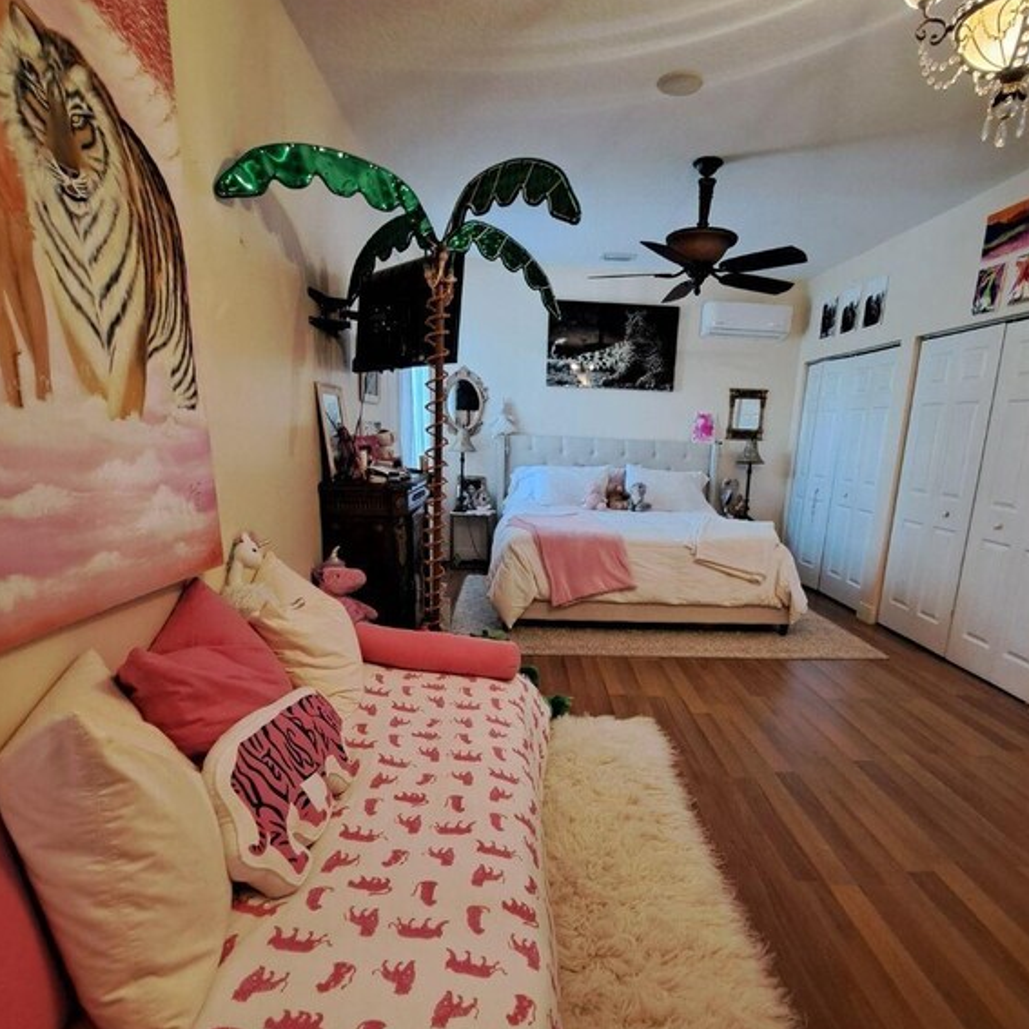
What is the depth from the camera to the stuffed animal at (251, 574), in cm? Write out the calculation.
Edge pixels: (250, 534), (246, 616)
Actual size across the view ≈ 23.7 cm
Apparent size = √((250 − 246)² + (616 − 534)²) = 82 px
Focal length ≈ 580 px
Distance = focal length × actual size ÷ apparent size = 580 × 23.7 ÷ 82 = 167.6 cm
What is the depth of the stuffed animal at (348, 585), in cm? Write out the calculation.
Edge pixels: (318, 566), (375, 620)
Actual size across the view ≈ 31.2 cm
Apparent size = √((375 − 318)² + (620 − 566)²) = 79 px
Distance = focal length × actual size ÷ apparent size = 580 × 31.2 ÷ 79 = 229.1 cm
